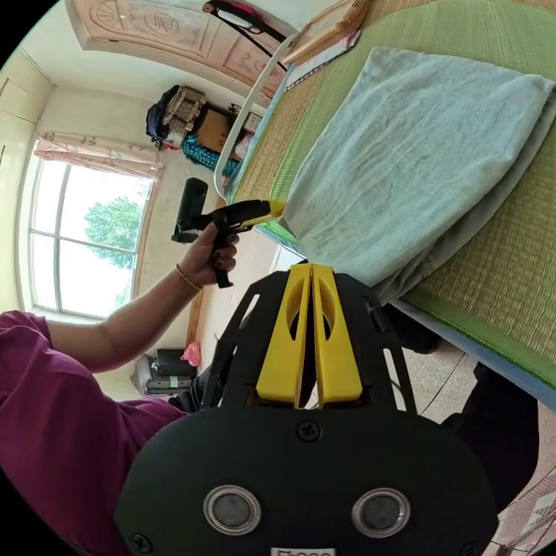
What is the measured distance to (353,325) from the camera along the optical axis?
0.258ft

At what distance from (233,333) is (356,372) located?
0.048 m

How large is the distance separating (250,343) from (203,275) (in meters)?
0.292

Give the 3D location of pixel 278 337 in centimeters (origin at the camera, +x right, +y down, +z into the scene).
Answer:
(0.0, 2.3, 7.8)

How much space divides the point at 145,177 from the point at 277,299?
3.228 meters

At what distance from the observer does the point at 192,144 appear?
1924mm

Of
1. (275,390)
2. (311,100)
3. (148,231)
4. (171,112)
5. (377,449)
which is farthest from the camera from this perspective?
(148,231)

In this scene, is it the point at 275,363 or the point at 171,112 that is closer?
the point at 275,363

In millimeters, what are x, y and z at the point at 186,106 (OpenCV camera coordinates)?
(-985, -1672, 1557)

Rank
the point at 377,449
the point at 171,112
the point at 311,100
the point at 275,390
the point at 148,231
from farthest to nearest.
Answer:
the point at 148,231 → the point at 171,112 → the point at 311,100 → the point at 275,390 → the point at 377,449

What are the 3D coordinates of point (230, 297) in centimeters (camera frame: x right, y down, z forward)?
(-55.2, 21.8, 236.0)

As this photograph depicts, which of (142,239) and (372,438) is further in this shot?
(142,239)

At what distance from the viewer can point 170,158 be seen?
8.090 feet

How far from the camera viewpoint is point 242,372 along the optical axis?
67 mm

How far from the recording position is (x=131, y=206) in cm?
258.0

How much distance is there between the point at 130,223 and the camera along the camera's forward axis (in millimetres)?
2689

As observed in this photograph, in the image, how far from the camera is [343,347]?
0.235 ft

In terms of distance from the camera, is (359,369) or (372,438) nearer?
(372,438)

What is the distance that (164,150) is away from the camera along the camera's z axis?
2.345 metres

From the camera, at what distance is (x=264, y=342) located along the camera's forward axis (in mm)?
76

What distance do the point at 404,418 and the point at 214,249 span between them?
0.334 metres

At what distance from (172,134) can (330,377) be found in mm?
2457

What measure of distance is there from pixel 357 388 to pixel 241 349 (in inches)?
1.70
